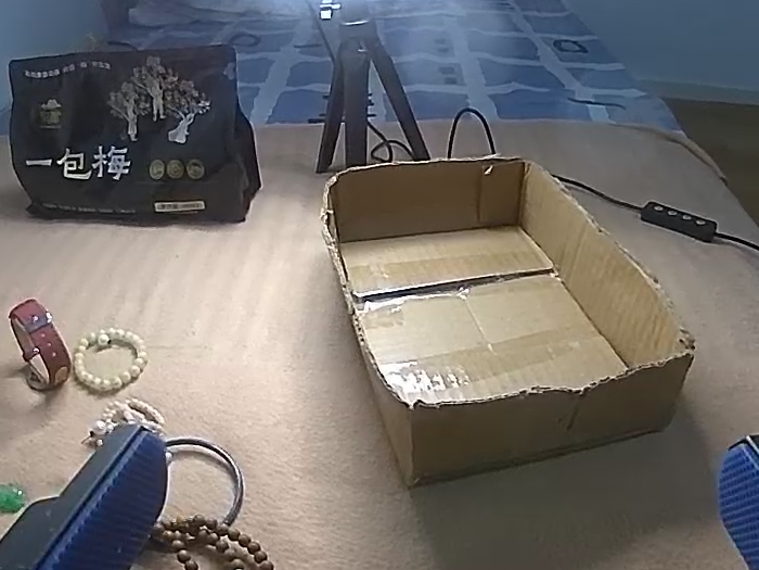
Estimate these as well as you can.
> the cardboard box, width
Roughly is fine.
190 mm.
